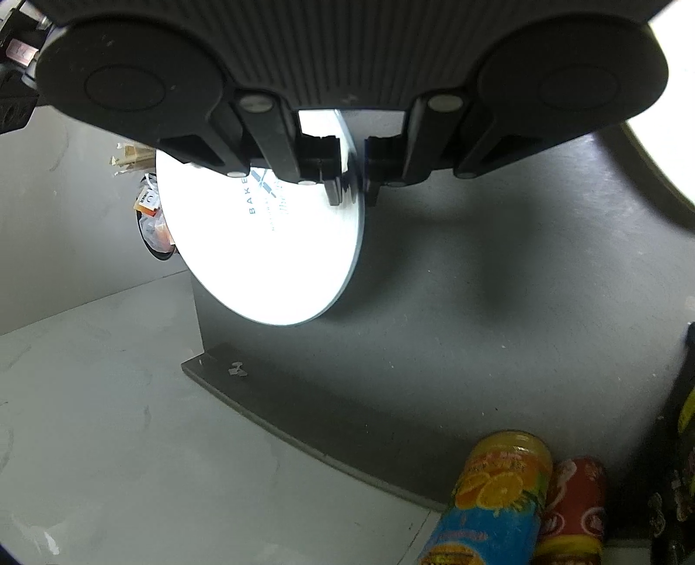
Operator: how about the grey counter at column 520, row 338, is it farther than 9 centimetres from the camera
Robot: Yes.
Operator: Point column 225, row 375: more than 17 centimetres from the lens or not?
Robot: Yes.
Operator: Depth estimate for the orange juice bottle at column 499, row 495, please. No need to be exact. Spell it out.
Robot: Sixteen centimetres.
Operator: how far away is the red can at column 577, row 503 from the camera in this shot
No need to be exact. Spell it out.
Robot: Fifteen centimetres.
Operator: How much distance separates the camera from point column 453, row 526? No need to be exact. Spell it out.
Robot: Sixteen centimetres.
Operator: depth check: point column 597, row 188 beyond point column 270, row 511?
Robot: No.
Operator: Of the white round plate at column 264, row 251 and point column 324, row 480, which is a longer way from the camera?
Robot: Point column 324, row 480.
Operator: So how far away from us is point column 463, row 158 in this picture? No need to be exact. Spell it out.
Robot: Eight centimetres.
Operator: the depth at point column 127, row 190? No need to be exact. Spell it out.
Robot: Seventy-six centimetres.
